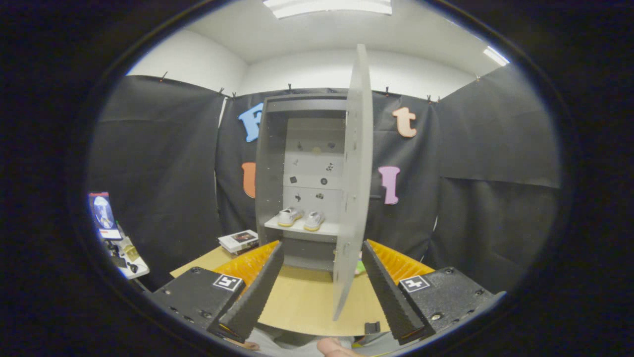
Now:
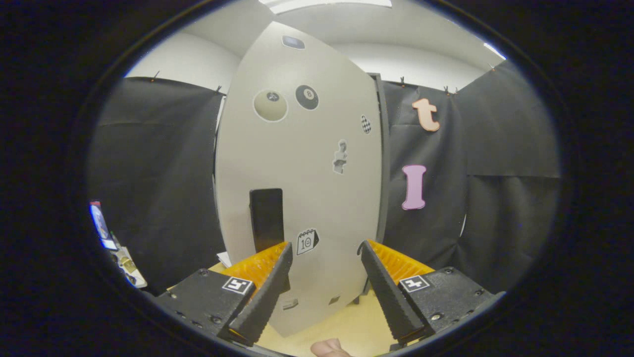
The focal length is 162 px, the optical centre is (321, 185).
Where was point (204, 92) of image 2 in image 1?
[209, 94]
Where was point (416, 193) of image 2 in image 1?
[390, 191]
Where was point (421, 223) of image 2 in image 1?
[394, 217]
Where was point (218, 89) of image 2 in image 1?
[221, 91]
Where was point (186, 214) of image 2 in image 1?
[189, 204]
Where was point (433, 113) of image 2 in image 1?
[411, 120]
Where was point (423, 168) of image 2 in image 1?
[397, 169]
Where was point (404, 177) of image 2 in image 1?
[379, 176]
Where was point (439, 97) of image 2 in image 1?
[420, 105]
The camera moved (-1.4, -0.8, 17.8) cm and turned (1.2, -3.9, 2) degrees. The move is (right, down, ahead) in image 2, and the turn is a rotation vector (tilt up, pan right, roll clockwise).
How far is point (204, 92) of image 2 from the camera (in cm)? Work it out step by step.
In image 1: (209, 94)
Lens distortion: too large to triangulate
Depth ≈ 76.6 cm
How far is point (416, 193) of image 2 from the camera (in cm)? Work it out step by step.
In image 1: (390, 191)
Lens distortion: too large to triangulate
Depth ≈ 87.2 cm
